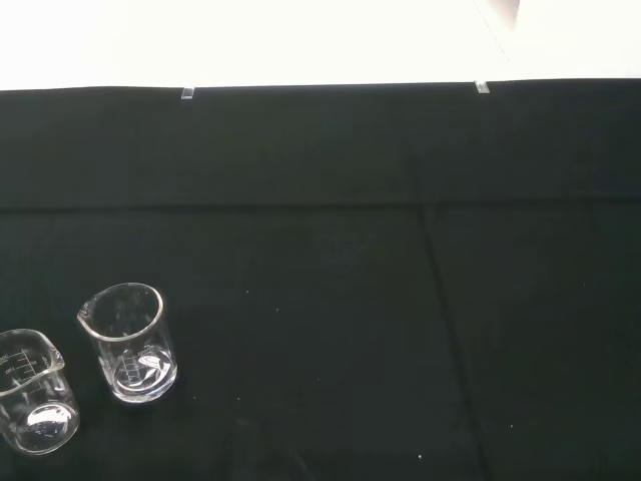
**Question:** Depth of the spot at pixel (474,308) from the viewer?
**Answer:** 67.5 cm.

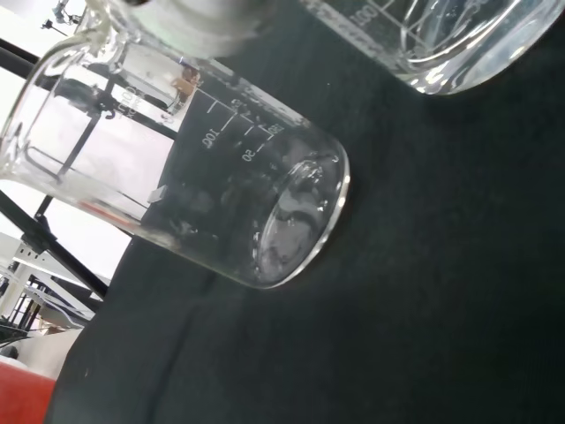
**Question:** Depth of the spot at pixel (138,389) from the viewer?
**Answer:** 25.6 cm.

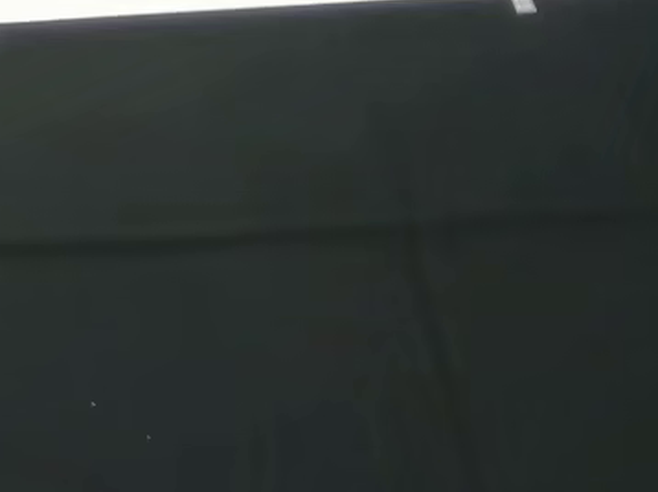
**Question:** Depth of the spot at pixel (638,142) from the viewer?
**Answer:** 90.5 cm.

